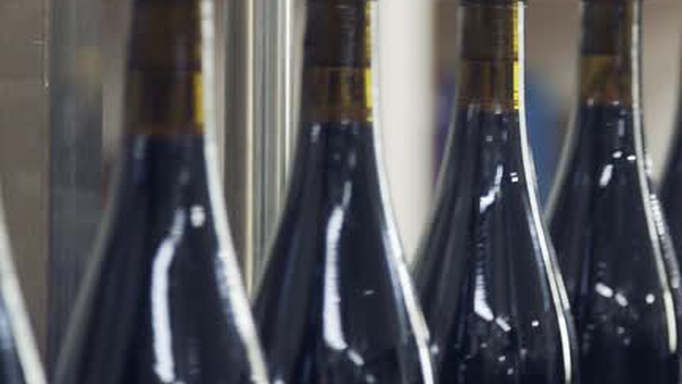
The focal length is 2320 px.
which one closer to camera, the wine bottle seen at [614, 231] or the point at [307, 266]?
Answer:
the point at [307, 266]
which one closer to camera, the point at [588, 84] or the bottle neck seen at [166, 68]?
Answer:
the bottle neck seen at [166, 68]
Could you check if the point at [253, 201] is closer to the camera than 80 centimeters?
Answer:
no
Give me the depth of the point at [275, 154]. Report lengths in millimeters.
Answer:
1103 millimeters
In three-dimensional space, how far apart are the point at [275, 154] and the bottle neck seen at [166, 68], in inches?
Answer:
9.9 inches
